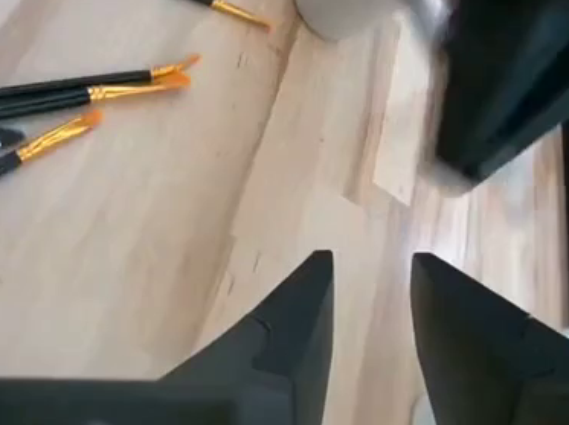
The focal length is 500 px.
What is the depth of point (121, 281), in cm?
22.8
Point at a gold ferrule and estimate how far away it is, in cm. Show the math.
Pixel: (70, 130)
Endpoints: (17, 155), (100, 116)
Span in the image = sqrt((100 - 17)**2 + (155 - 116)**2) = 92 px
Real span ~ 4.2 cm
Depth = focal length * real span / span in the image = 500 * 4.2 / 92 = 22.8 cm
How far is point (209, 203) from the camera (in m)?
0.270
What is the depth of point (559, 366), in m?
0.061
